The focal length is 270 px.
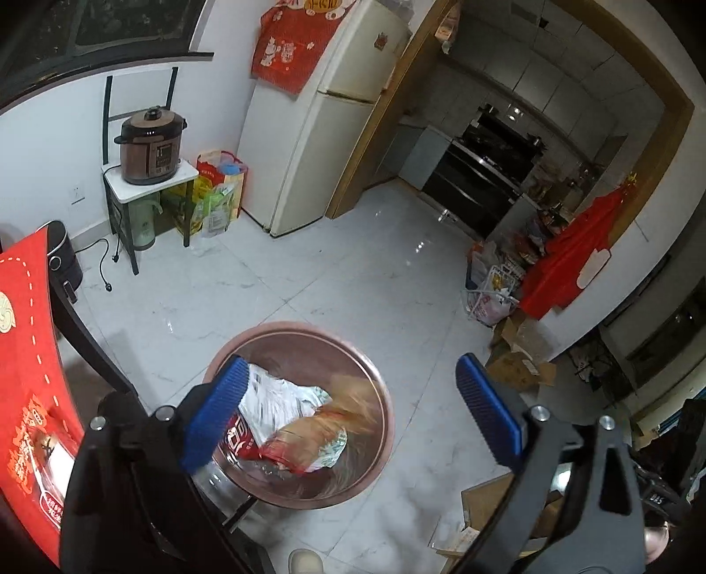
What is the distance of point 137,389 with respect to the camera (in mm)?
705

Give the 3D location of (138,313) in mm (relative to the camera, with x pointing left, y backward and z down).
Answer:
(910, -883, 126)

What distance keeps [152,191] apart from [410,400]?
56.47 inches

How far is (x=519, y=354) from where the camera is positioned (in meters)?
1.339

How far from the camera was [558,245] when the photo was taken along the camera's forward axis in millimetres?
1259

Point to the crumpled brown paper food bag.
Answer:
(349,398)

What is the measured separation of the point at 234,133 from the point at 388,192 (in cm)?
164.7

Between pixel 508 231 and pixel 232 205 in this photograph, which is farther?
pixel 508 231

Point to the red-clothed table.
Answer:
(27,353)

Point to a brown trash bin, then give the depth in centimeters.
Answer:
[309, 328], 38.7 centimeters

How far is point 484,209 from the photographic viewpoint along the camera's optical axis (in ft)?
8.486

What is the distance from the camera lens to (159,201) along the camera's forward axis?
1039mm

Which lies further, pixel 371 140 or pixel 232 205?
pixel 371 140

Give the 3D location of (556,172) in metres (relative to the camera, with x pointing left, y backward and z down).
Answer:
(-2.266, -2.208, -1.232)

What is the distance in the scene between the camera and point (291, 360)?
41.0 cm

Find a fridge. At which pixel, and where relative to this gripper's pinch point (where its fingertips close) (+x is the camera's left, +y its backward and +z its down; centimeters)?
(336, 119), offset (8.1, -100.6, -82.0)

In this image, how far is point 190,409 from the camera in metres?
0.073

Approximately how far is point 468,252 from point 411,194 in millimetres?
914

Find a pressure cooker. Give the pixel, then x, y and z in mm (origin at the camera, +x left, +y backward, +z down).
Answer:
[152,146], at (706, -672, -484)

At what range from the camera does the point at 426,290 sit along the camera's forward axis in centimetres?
179.2

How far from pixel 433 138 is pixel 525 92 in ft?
3.999

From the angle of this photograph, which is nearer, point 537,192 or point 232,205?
point 232,205
